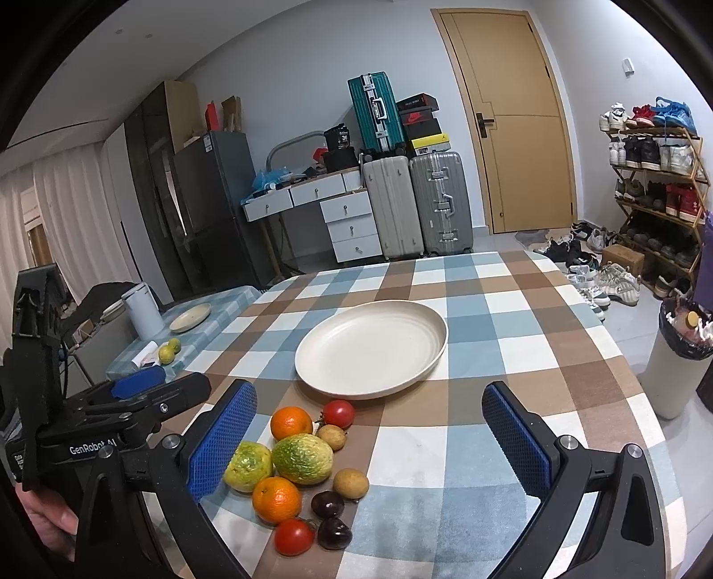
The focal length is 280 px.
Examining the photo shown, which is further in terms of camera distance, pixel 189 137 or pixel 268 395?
pixel 189 137

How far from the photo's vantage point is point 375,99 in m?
1.629

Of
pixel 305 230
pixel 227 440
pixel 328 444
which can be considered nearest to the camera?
pixel 227 440

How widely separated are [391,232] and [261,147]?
155.0cm

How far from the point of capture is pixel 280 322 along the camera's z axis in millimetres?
481

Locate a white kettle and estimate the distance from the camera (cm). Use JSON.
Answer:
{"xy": [141, 309], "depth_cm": 82.4}

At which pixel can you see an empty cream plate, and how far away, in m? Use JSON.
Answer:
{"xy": [371, 348], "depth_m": 0.345}

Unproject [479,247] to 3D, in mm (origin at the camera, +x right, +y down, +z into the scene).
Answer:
(875, -482, 2024)

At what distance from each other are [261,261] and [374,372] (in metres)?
2.062

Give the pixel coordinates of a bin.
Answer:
(680, 356)

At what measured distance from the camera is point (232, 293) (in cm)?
105.1

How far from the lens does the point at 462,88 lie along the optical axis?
1.763 m

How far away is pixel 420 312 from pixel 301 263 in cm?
224.2

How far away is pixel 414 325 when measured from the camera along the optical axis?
0.362 m

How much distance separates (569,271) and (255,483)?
1.422m

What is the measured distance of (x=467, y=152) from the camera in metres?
2.033

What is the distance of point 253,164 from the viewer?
7.223 feet

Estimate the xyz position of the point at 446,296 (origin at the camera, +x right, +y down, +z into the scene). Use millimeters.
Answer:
(124, -18, 427)

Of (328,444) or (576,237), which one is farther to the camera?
(576,237)

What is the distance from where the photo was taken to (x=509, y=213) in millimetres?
2158
